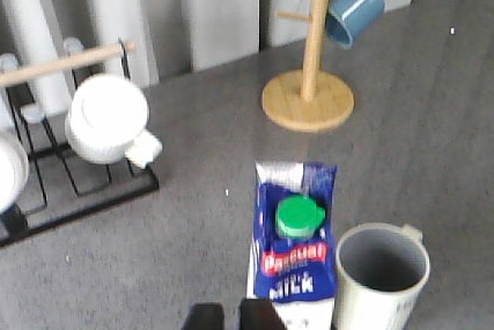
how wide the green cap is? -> ~1.4 inches
